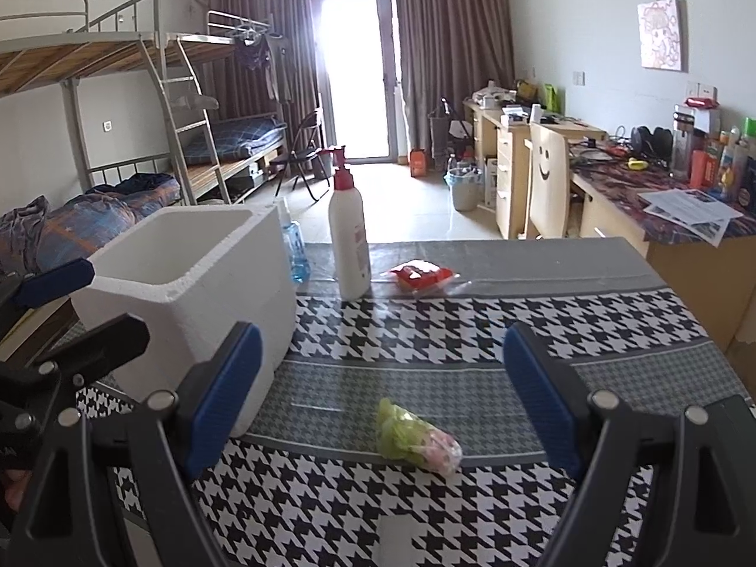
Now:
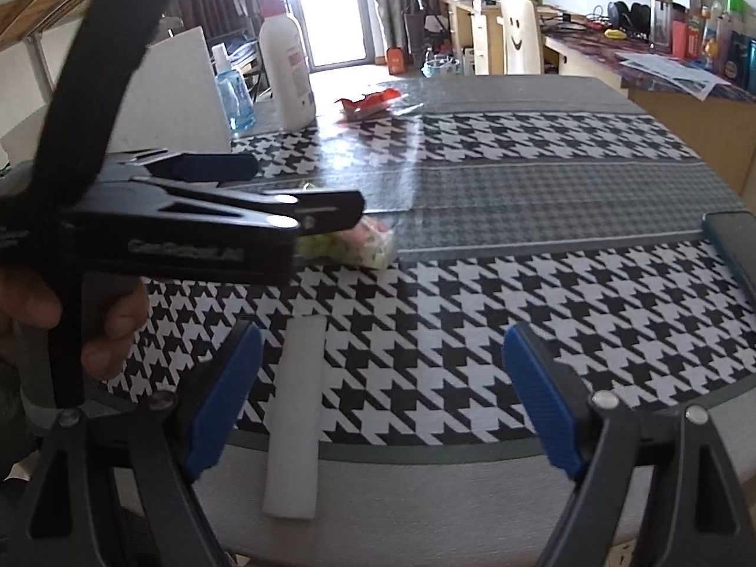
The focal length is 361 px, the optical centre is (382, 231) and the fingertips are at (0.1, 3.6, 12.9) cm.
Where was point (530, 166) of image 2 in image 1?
[565, 367]
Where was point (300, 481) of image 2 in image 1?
out of view
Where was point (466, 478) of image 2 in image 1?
out of view
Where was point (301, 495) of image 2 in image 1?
out of view
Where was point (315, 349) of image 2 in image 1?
[404, 538]
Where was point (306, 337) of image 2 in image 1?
[396, 531]
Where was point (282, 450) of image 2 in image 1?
out of view
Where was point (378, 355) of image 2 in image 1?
[450, 540]
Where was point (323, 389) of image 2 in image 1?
[412, 563]
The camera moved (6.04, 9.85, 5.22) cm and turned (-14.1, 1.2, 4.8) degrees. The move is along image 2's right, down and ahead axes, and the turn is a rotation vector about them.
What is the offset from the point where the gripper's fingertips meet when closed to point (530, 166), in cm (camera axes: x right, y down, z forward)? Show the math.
In image 1: (565, 367)
Lens distortion: too large to triangulate
Estimated depth ≈ 28.8 cm
Right of the camera ≈ 12.8 cm
Down from the camera ≈ -5.6 cm
Offset = (right, down, depth) - fingertips = (12.8, -5.6, 28.8) - (0.1, 3.6, 12.9) = (12.7, -9.2, 15.9) cm
Between the fingers? no
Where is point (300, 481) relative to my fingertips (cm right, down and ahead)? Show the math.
In image 1: out of view, so can't triangulate
Estimated depth ≈ 11.6 cm
Right of the camera ≈ -3.3 cm
Down from the camera ≈ 10.0 cm
Offset = (right, down, depth) - fingertips = (-3.3, 10.0, 11.6) - (0.1, 3.6, 12.9) = (-3.4, 6.4, -1.3) cm
Between the fingers? no
